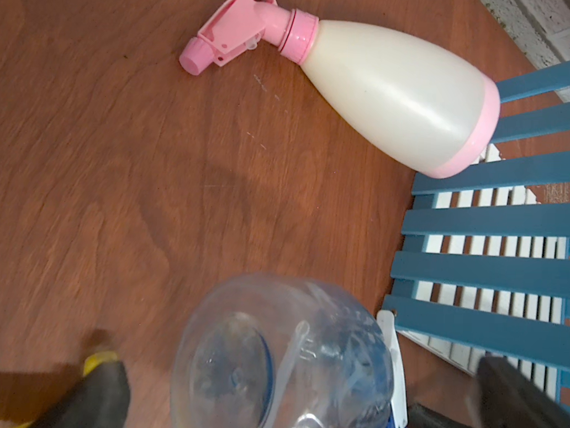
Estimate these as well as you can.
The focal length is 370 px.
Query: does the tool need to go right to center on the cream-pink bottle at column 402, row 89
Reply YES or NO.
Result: YES
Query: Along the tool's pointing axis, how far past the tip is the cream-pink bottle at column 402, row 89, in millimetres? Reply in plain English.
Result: The gripper's remaining advance to be level with the cream-pink bottle at column 402, row 89 is 175 millimetres.
